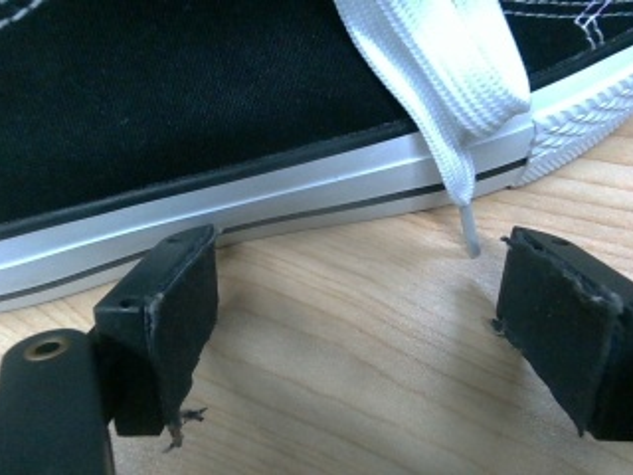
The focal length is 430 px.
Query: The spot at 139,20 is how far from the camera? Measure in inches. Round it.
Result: 3 in
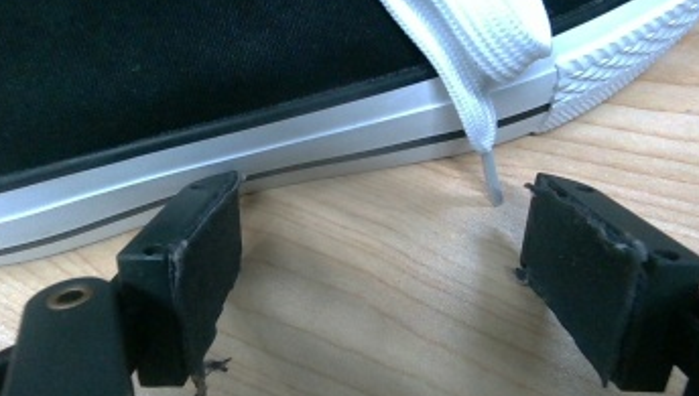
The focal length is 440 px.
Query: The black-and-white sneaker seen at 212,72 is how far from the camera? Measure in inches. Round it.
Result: 3 in
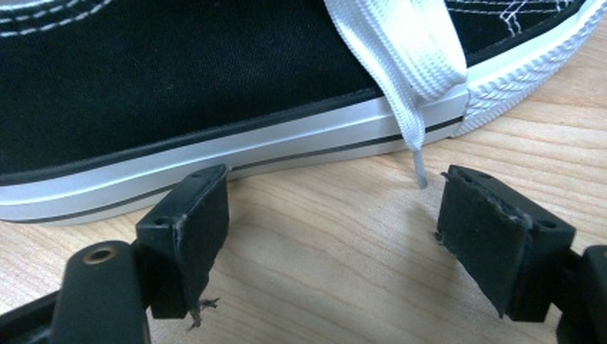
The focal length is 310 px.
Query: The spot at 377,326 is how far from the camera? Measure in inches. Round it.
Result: 4 in
